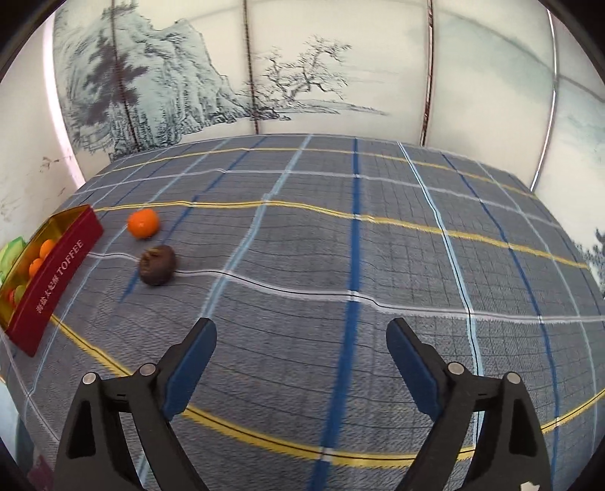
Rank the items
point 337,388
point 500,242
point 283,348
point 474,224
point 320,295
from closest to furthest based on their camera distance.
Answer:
point 337,388
point 283,348
point 320,295
point 500,242
point 474,224

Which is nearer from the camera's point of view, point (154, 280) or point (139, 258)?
point (154, 280)

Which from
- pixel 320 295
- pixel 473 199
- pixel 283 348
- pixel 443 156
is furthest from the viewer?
pixel 443 156

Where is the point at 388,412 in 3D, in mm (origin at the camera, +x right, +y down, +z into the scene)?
(52, 93, 109)

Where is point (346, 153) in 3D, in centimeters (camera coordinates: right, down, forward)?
(8.4, -19.0, 39.5)

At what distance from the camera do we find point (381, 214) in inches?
9.81

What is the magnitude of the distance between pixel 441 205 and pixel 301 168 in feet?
0.710

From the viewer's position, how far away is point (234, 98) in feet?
1.835

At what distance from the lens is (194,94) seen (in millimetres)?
540

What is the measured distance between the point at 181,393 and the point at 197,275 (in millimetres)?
144

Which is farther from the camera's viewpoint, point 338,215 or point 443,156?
point 443,156

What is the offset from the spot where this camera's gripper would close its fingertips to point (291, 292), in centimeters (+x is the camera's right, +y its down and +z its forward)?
(-0.8, -0.9, 4.9)

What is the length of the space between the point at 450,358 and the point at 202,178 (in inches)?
15.73

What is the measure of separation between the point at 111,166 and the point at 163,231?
0.634 metres

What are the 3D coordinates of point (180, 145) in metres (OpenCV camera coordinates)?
(-0.343, -0.315, 0.545)

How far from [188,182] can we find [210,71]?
1.515ft

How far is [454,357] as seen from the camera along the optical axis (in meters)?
0.128

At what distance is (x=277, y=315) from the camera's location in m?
0.164

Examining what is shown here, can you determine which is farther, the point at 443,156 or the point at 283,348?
the point at 443,156

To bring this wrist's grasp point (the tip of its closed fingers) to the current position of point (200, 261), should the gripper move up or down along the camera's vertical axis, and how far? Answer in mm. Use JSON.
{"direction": "up", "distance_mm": 32}

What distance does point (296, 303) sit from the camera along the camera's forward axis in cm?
17.1

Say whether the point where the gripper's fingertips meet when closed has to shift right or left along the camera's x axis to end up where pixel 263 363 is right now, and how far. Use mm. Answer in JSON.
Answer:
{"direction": "left", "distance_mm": 25}

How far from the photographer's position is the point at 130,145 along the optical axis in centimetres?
65.0

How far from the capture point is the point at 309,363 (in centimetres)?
13.7

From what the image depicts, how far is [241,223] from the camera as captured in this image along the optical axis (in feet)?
0.810

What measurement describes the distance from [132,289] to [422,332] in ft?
0.841

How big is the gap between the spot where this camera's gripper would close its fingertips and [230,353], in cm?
5.9
